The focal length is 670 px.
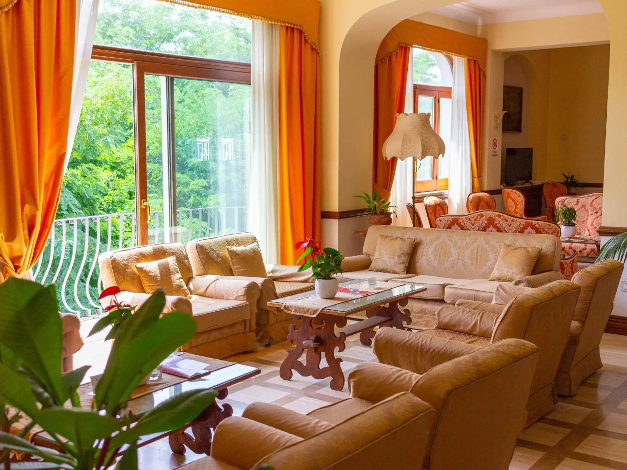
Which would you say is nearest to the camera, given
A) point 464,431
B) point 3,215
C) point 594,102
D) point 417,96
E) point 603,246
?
point 464,431

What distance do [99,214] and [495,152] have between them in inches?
250

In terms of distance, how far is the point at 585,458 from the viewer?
3.41 meters

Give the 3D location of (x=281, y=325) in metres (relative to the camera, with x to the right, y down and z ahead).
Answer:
(-0.26, 0.74, 5.47)

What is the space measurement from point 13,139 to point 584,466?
12.5 feet

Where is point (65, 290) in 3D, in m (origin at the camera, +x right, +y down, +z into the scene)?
(-2.03, 0.45, 5.47)

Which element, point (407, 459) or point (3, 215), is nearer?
point (407, 459)

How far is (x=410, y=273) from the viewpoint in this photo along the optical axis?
6359 mm

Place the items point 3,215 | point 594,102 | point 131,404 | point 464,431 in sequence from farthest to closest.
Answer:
point 594,102
point 3,215
point 131,404
point 464,431

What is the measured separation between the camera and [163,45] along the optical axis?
5.69 metres

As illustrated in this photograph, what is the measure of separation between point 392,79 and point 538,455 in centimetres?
539

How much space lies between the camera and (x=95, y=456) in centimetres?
110

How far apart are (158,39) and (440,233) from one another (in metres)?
3.05

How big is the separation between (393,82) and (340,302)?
13.7 ft

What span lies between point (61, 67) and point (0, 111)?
1.77ft

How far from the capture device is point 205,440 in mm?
3320

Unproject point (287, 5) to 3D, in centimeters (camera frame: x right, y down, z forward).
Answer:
(-25, -224, 654)

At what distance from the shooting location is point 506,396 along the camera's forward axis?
235 centimetres

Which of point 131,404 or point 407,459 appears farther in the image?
point 131,404

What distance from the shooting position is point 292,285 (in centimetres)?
569

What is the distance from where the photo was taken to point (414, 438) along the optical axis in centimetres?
186

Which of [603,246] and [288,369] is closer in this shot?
[288,369]

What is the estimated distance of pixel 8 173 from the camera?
170 inches
